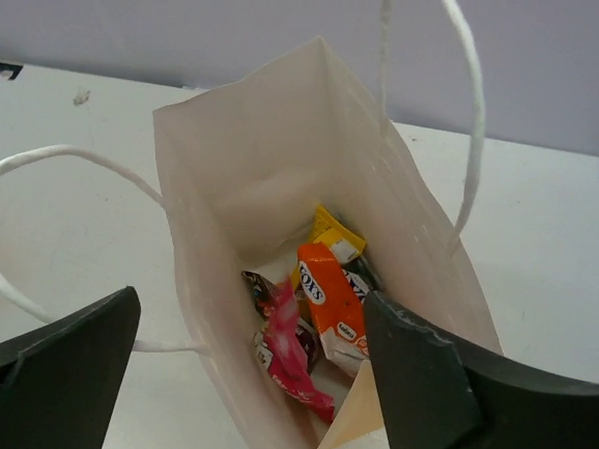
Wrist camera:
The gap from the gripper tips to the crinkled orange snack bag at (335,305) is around 20.4 cm.
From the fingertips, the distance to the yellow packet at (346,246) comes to 24.5 cm.
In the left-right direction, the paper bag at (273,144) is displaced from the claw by 0.9 cm right.
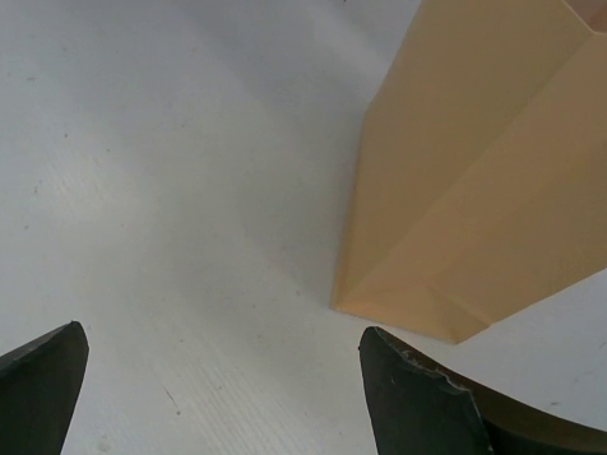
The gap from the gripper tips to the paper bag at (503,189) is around 15.8 cm.
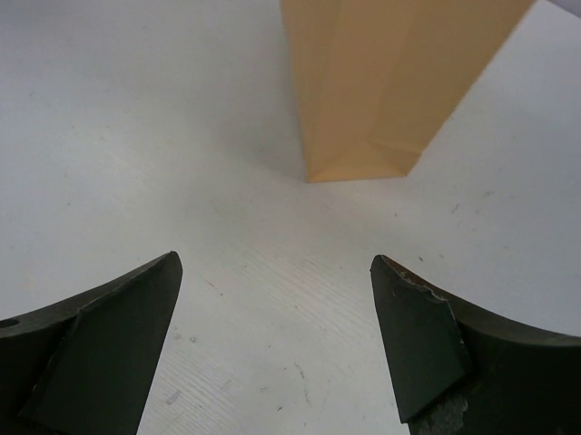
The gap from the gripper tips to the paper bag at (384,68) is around 14.6 cm.
